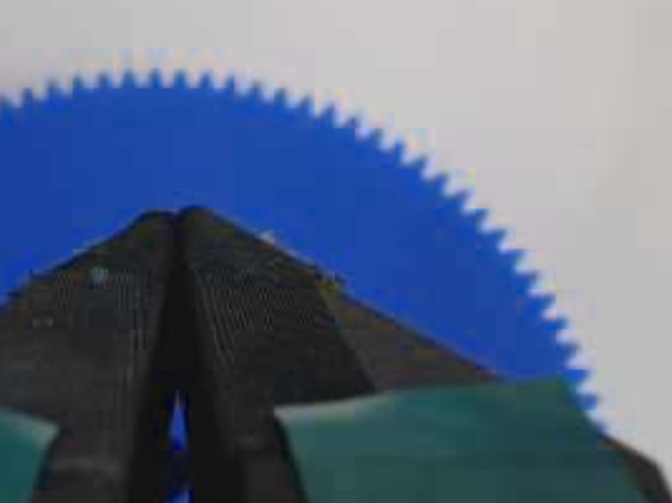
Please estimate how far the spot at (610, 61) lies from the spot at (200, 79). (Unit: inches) 3.0 inches
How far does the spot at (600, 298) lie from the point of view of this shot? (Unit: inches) 11.0 inches
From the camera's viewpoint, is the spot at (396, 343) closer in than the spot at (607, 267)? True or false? true
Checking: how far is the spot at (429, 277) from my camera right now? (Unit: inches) 10.7 inches
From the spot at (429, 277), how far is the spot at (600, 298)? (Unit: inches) 1.2 inches
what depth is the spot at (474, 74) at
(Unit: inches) 11.5 inches
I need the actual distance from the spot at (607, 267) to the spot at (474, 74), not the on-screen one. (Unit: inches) 1.7 inches
